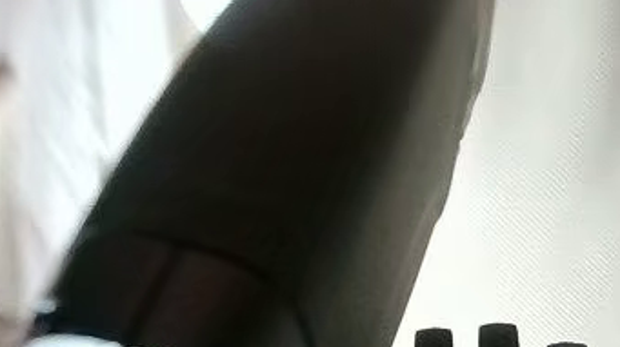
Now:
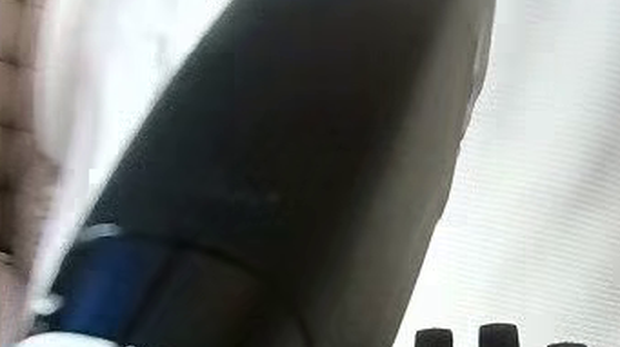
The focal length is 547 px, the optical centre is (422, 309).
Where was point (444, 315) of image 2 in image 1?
[496, 309]
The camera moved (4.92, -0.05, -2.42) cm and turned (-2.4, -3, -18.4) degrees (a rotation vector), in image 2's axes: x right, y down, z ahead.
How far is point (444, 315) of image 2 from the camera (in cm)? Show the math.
In image 1: (496, 309)
Lens distortion: small
With the camera's turn undone = (496, 309) rotated by (2.4, 3, 18.4) degrees = (525, 315)
Disparity in x = 525 - 444 = 81 px
Pixels from centre = 525 - 422 = 103 px
Depth = (focal length * move right - pixels from centre * move ahead) / disparity = (547 * 4.92 - 103 * (-2.42)) / 81 = (2691.24 - (-249.26)) / 81 = 2940.5 / 81 = 36.3 cm
